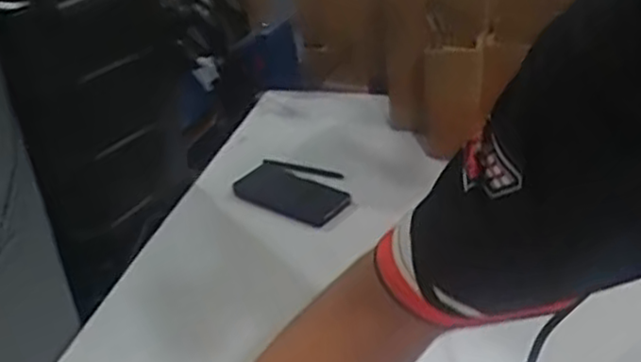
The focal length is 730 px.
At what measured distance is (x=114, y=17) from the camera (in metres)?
0.903

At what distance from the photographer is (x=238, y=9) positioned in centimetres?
137.7

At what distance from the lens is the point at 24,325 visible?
0.747 meters

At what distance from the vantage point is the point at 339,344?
0.448 metres

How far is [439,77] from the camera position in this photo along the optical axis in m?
1.024

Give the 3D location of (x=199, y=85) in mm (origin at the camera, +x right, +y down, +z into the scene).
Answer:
(-234, -184, 1398)

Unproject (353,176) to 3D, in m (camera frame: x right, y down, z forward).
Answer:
(0.047, -0.007, 1.039)

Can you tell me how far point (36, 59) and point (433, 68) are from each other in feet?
1.715

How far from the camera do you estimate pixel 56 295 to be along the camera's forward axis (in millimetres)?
756

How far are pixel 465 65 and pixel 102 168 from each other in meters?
0.520

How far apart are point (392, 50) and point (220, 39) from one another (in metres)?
0.431

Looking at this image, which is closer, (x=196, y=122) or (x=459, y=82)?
(x=459, y=82)

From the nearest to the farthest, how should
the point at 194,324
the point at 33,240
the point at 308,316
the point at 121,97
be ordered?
the point at 308,316
the point at 33,240
the point at 194,324
the point at 121,97

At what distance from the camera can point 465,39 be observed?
1.026 m

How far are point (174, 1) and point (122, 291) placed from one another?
2.362ft

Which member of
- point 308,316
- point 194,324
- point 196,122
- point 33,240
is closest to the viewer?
point 308,316

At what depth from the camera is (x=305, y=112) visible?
128.7 centimetres

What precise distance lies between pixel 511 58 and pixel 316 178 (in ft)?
1.103

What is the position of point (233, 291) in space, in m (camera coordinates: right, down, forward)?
(-0.108, 0.137, 0.894)

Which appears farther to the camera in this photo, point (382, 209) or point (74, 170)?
point (382, 209)

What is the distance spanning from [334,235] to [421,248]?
0.529 metres

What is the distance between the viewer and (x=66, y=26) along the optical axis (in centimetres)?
85.4

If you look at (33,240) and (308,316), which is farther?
(33,240)
